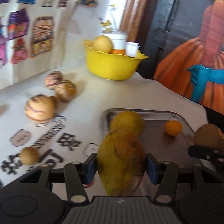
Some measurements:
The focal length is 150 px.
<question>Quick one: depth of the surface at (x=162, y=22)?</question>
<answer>Around 0.608m</answer>
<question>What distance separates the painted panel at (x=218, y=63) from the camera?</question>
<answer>Around 0.596m</answer>
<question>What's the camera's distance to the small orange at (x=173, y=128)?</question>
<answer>Around 0.274m</answer>
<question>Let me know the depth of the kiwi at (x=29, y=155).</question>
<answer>Around 0.164m</answer>
